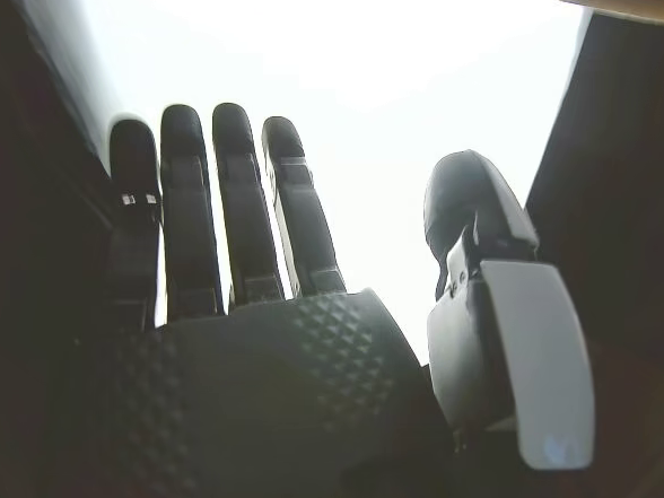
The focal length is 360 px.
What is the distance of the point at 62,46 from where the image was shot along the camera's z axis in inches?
9.35

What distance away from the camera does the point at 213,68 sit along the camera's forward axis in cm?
28.0

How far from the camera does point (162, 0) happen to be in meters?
0.25

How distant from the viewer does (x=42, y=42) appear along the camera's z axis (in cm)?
22.9

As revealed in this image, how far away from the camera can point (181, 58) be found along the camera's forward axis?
26.9cm

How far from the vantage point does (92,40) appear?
24.4 centimetres

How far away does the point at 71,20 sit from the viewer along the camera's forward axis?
0.770 ft

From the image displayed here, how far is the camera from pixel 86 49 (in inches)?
9.66

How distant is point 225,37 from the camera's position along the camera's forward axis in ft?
0.89
